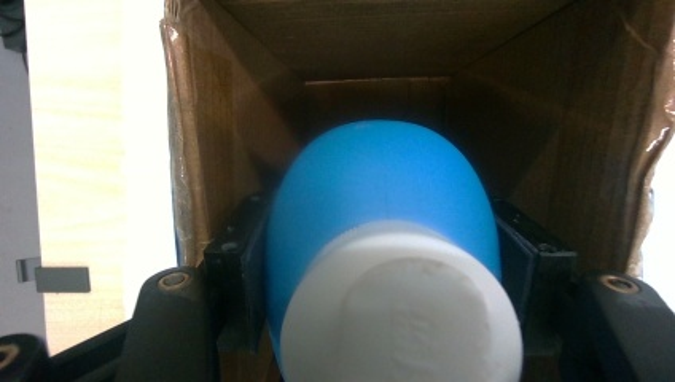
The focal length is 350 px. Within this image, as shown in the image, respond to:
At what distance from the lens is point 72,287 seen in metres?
0.270

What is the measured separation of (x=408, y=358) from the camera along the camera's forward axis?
0.186ft

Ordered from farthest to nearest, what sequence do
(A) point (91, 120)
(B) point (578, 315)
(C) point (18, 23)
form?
(C) point (18, 23) → (A) point (91, 120) → (B) point (578, 315)

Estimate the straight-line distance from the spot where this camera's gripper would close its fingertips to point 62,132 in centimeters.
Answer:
26.7

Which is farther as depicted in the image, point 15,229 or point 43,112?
point 15,229

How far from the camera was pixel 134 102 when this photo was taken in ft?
0.822

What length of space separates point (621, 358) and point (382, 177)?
52 millimetres

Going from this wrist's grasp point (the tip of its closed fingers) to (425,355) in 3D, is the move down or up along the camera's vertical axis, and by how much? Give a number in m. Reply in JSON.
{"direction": "down", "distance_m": 0.020}

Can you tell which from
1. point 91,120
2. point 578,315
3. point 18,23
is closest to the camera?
point 578,315

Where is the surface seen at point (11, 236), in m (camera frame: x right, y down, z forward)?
(-0.912, 0.125, 0.961)

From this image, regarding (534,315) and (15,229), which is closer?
(534,315)

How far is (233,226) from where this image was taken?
84 mm

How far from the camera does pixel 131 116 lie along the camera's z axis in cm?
25.2

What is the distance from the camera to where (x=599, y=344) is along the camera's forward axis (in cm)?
6.1

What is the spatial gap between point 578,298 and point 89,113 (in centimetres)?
30.9

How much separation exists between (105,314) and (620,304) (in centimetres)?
32.3

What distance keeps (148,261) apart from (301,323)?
0.800 ft

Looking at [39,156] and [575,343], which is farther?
[39,156]

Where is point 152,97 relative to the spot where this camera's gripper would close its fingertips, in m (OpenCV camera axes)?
(-0.144, -0.075, 0.135)

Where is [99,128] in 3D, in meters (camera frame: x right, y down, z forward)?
(-0.178, -0.047, 0.256)

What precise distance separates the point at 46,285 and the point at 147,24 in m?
0.218

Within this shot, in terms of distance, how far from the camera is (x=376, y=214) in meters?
0.075

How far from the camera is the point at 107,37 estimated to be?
249 millimetres

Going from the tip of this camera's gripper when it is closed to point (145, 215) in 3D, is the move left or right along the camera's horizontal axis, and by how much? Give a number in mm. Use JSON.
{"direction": "left", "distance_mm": 153}

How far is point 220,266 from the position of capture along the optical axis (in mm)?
74

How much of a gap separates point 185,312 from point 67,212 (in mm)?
272

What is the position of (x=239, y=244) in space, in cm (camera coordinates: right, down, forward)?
(-2.2, 1.2, 7.6)
